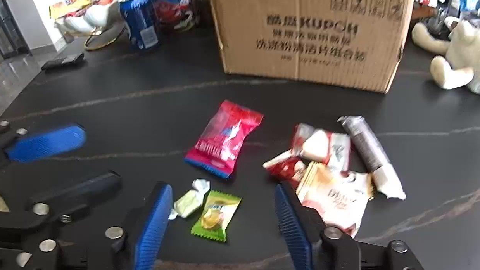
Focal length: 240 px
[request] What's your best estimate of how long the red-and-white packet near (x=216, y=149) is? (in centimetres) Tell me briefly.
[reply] I'd say 7.4 centimeters.
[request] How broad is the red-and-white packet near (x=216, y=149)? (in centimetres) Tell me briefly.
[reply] 4.1 centimeters
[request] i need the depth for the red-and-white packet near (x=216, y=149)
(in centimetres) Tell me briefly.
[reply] Depth: 22.9 centimeters.
